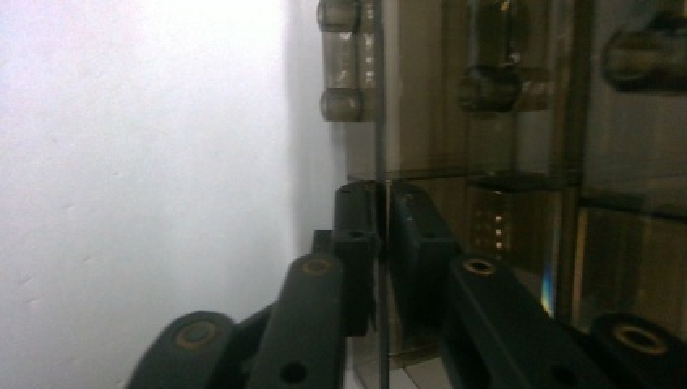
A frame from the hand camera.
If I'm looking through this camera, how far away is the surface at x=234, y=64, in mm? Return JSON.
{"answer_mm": 108}

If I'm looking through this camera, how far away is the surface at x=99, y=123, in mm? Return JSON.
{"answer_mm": 100}

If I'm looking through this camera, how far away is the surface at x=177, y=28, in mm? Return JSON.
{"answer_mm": 102}

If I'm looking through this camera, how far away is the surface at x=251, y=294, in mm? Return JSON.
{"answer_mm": 120}

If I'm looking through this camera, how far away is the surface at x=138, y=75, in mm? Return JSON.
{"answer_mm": 101}

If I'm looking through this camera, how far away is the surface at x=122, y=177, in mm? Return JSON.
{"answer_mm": 104}

